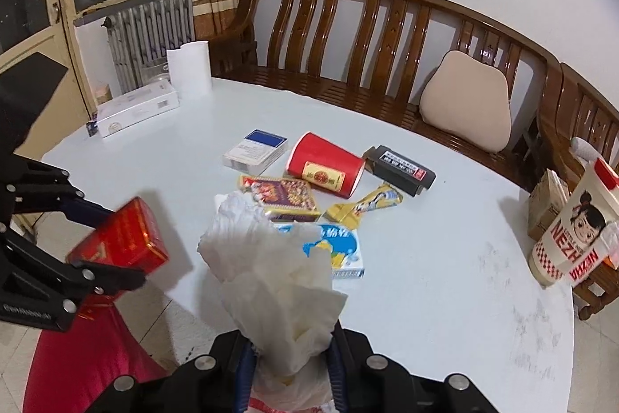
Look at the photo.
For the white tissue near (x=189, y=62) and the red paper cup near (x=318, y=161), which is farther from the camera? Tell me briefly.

I'd go with the white tissue.

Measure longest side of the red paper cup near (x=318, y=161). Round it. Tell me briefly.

Roughly 4 inches at its longest.

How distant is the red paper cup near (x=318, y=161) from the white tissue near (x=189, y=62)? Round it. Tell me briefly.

Just about 16 inches.

